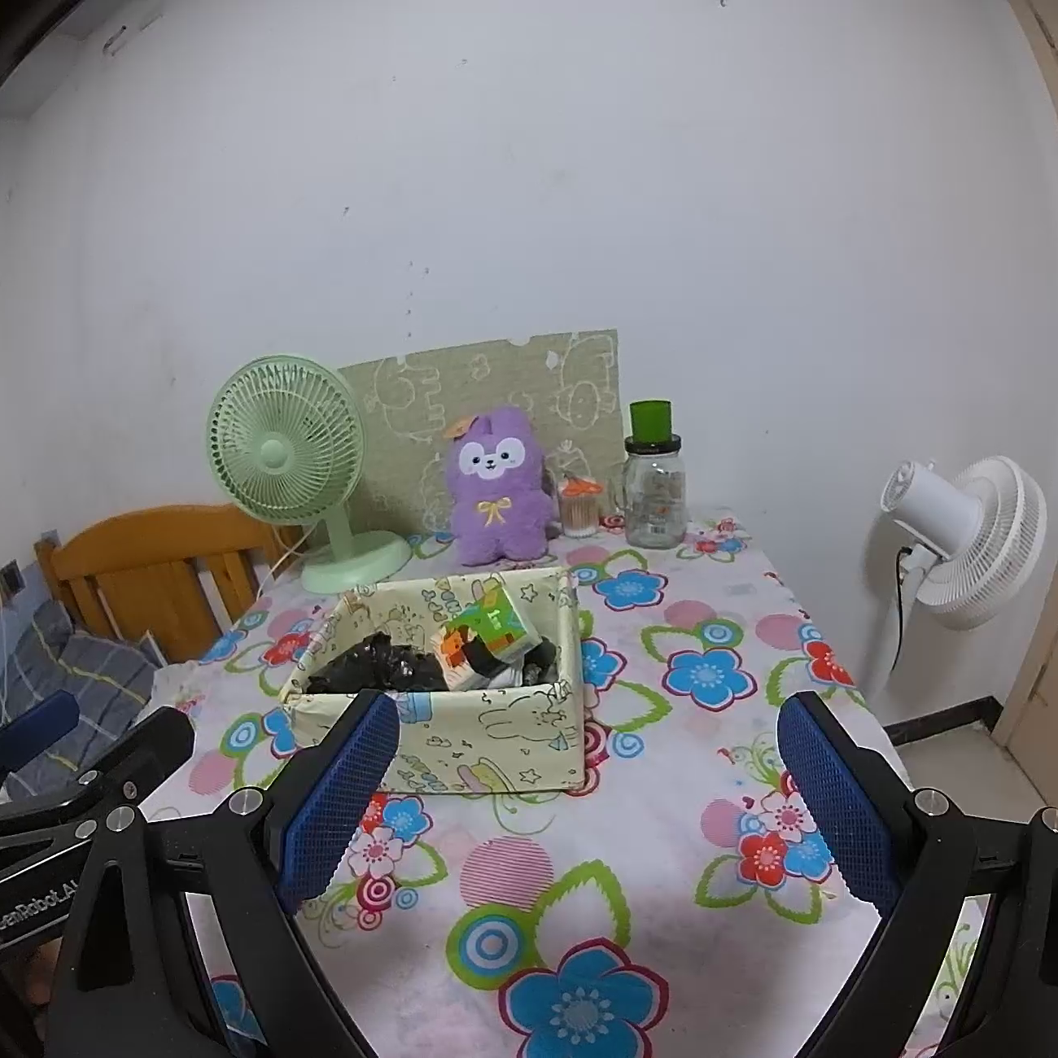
Tap the purple plush bunny on its side farthest from the white floor fan located at (977, 526). Does it scoot right or left as the camera sees it?
right

If the green desk fan located at (286, 435) and the green lid were packed in a box in reverse order from how the photo shows them, which side would the green desk fan located at (286, 435) be on, right or left?
right

Reading the scene right to left like a line of text, which comes first, the white floor fan located at (977, 526) or the green lid?
the white floor fan

Suppose a light puff of air blows the purple plush bunny slightly toward the camera's left. Do the purple plush bunny and the green desk fan located at (286, 435) end up closer together or further apart?
closer together

